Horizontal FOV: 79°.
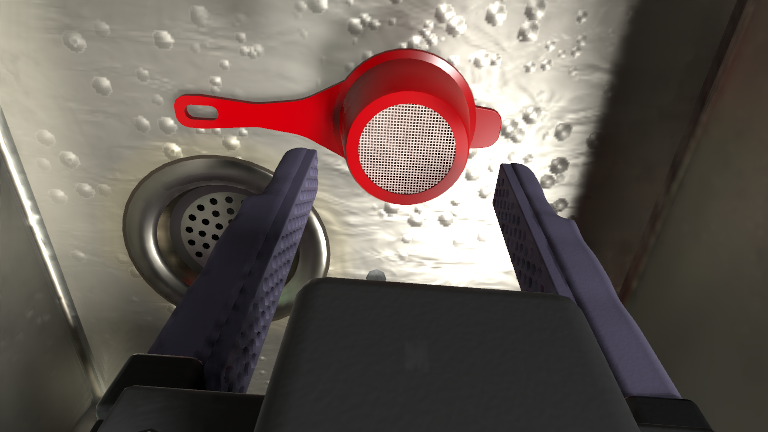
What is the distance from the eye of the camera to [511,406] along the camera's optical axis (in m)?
0.038

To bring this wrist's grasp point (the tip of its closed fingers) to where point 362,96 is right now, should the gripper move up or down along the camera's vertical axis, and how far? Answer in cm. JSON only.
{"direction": "up", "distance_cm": 3.5}

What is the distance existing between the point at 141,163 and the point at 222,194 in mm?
43

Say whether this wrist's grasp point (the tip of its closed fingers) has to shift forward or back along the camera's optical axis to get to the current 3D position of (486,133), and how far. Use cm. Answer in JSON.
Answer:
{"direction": "forward", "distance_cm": 5.8}

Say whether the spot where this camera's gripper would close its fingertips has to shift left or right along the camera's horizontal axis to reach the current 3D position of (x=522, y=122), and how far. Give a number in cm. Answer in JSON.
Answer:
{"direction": "right", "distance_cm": 6.0}

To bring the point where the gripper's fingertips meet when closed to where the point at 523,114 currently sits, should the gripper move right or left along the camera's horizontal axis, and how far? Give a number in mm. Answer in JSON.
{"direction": "right", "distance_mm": 59}

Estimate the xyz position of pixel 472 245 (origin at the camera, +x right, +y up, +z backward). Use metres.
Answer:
(0.050, -0.017, -0.264)

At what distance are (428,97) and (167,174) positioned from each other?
145 millimetres

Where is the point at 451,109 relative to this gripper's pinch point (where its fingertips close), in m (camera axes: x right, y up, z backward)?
(0.019, 0.028, -0.018)

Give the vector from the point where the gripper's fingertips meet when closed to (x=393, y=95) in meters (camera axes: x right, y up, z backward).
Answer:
(-0.004, 0.033, -0.015)

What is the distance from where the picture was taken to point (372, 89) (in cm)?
19.1

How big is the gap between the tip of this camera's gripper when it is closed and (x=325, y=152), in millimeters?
79

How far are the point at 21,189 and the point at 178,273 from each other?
0.090m

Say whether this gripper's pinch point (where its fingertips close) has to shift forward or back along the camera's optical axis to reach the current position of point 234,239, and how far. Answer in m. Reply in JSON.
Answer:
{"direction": "back", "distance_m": 0.057}

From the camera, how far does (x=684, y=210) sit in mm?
238

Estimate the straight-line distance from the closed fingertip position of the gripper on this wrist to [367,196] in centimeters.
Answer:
8.2

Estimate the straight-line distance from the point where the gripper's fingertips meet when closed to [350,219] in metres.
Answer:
0.093

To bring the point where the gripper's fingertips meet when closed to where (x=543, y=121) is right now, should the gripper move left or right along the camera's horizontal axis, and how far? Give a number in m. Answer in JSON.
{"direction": "right", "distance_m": 0.070}

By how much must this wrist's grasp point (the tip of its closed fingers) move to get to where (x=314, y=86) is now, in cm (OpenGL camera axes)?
(-4.1, 4.7, -5.0)

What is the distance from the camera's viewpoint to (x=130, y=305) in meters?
0.287
